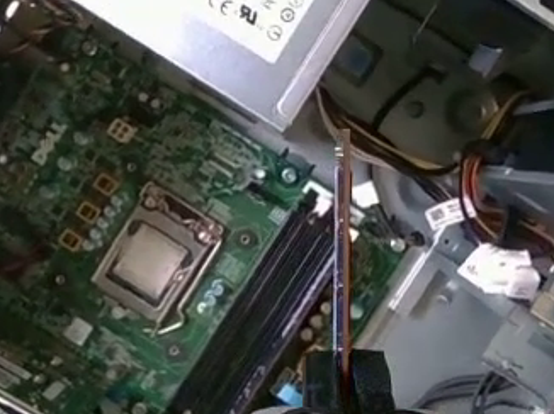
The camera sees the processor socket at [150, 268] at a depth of 14.6 inches.
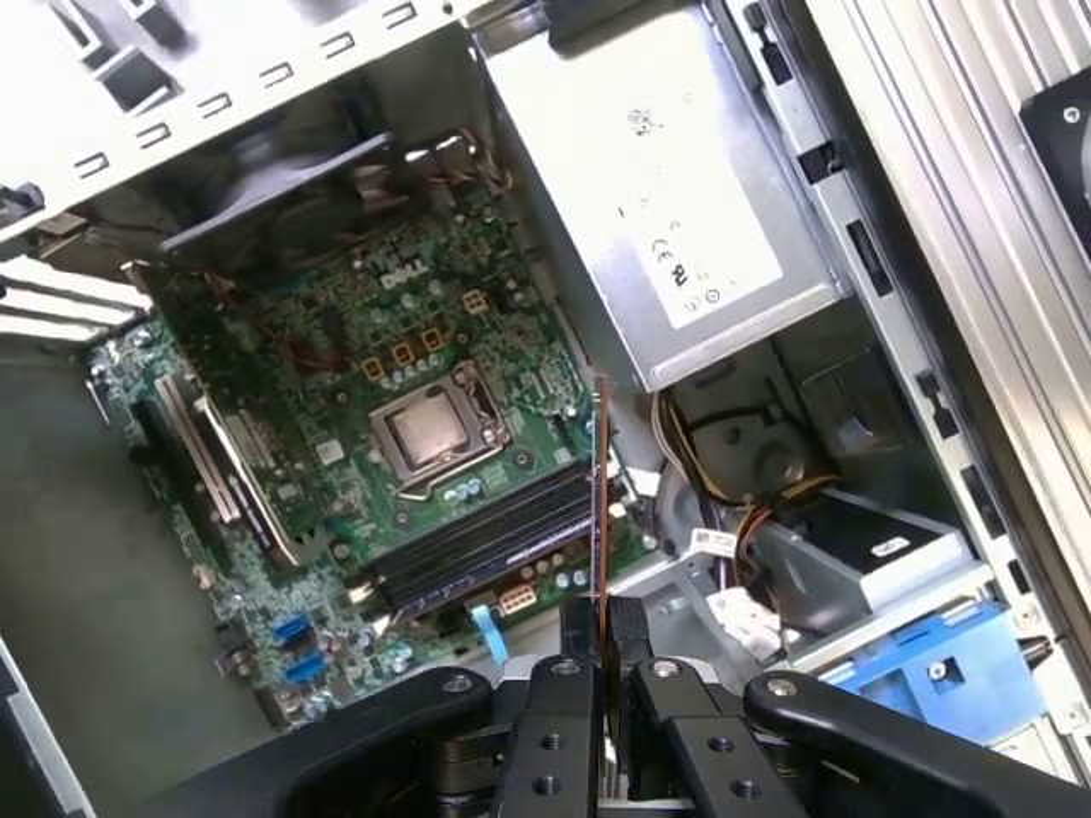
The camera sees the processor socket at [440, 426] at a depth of 14.7 inches.
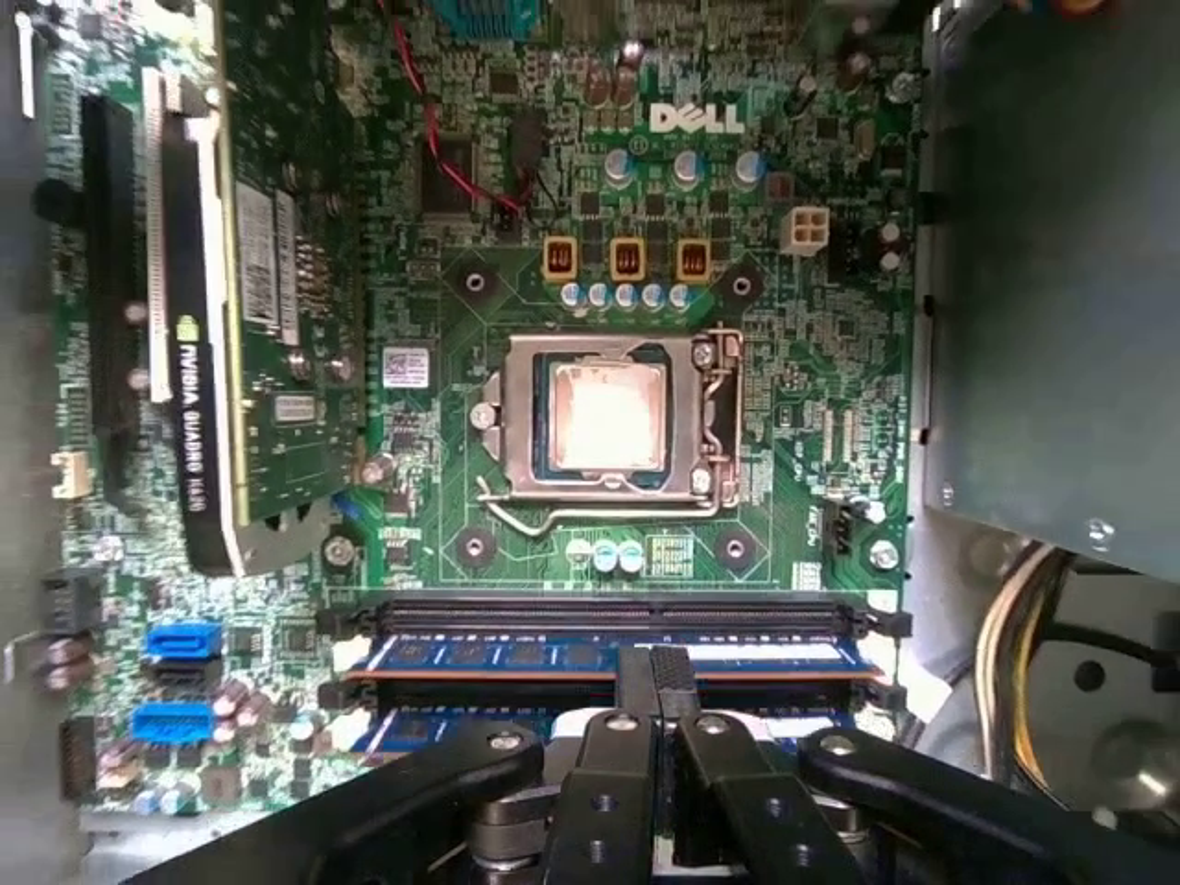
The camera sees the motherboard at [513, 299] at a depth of 8.1 inches.
